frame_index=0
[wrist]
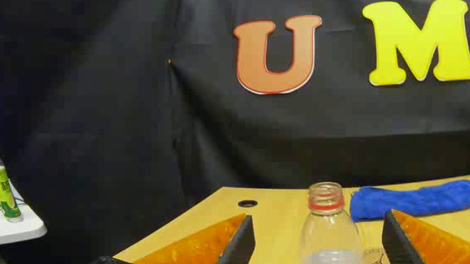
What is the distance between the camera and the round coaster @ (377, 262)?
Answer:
12 in
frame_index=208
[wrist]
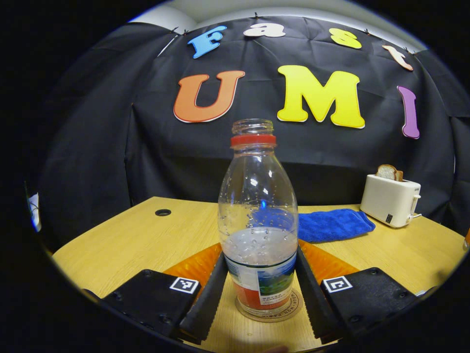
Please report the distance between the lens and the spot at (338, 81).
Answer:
15 in
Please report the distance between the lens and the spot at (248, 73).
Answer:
18 in
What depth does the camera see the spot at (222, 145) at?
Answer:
19 in
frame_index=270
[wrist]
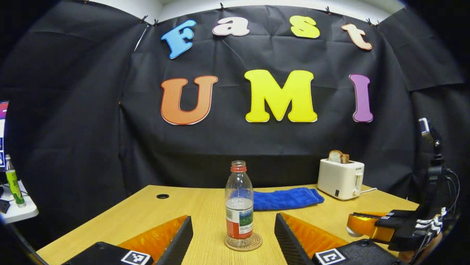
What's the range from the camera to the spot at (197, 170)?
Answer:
27 in
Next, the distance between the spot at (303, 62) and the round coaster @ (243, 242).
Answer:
34 in
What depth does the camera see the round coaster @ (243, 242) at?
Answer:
10 in
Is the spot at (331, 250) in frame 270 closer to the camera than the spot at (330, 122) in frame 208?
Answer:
Yes
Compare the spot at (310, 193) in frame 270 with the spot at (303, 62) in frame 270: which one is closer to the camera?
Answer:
The spot at (310, 193) in frame 270
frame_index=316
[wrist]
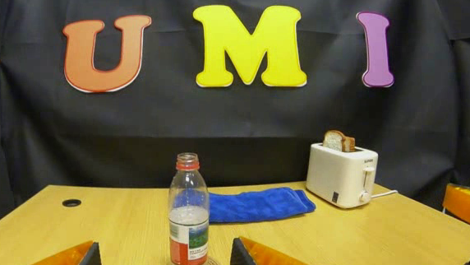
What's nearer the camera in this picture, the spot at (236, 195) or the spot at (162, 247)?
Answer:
The spot at (162, 247)
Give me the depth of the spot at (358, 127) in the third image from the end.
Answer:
15 in
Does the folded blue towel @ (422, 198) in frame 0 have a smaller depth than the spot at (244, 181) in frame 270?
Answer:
No
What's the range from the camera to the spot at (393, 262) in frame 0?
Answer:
4 in
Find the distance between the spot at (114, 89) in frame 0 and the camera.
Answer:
29 in
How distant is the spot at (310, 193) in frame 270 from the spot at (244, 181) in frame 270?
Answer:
14 in
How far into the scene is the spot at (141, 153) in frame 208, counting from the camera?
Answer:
23 in
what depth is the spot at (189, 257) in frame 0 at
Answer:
4 in
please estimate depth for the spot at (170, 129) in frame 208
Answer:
20 in
